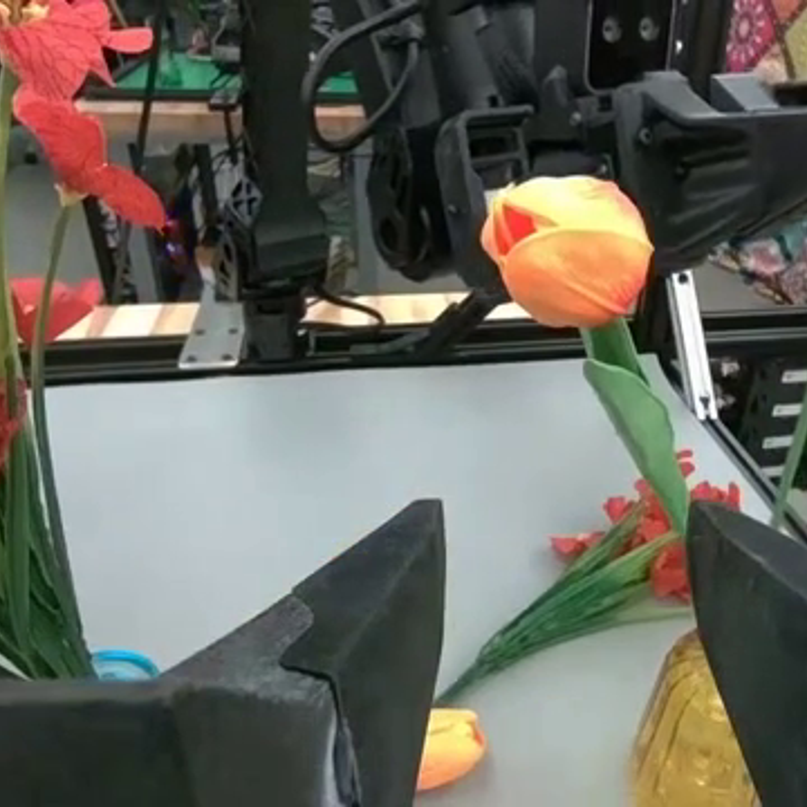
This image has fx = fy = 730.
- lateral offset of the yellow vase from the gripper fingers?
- 0.073 m to the right
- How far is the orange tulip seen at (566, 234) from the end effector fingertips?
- roughly 0.071 m
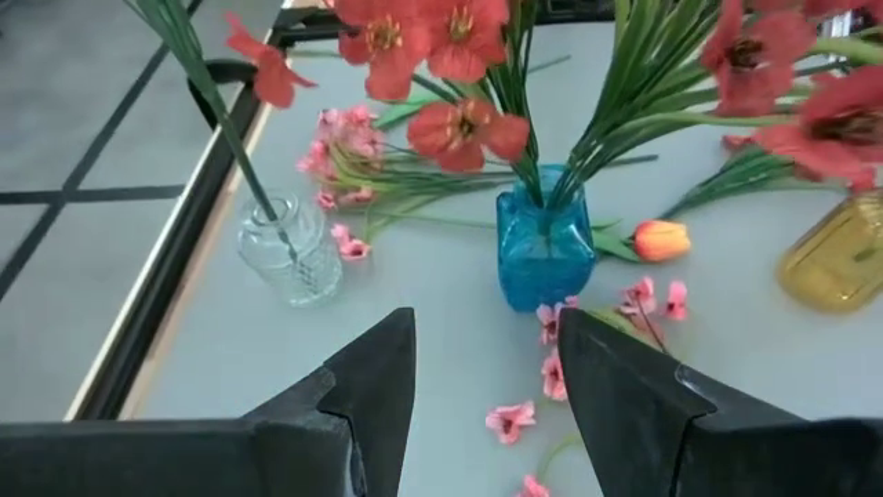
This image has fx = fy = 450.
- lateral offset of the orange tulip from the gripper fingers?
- 0.172 m to the right
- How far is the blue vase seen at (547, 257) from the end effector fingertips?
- roughly 0.202 m
